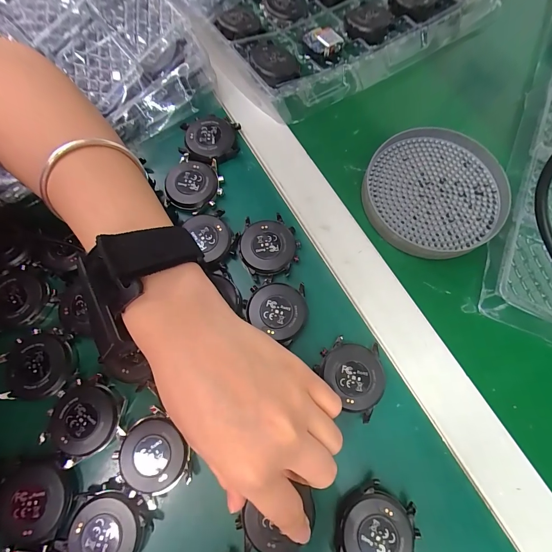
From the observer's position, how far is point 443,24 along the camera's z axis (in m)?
0.292

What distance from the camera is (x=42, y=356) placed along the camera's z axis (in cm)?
21.1

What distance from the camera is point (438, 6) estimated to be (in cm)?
30.5

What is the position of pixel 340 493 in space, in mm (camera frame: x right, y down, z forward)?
(42, 141, 196)

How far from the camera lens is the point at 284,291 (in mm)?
223

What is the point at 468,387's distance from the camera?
211 millimetres

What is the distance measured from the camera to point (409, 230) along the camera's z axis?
246 millimetres

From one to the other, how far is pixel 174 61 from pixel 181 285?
20.1 centimetres

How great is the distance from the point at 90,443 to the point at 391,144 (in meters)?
0.324

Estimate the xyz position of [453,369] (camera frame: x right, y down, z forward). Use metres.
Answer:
(0.126, 0.066, 0.214)

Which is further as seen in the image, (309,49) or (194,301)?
(309,49)

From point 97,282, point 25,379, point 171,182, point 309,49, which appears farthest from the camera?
point 309,49

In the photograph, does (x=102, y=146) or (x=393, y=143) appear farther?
(x=393, y=143)

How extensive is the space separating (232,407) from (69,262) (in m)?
0.180

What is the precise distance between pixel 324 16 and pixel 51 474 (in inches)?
17.76

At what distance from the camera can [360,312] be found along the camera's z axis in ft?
0.741

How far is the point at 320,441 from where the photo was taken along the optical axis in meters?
0.161

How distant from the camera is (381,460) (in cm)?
20.2

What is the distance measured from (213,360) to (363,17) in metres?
0.351

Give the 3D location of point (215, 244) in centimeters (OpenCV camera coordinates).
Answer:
(-4.7, -2.5, 23.4)

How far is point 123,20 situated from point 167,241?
0.233m

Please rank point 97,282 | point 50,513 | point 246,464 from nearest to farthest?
point 246,464 → point 97,282 → point 50,513
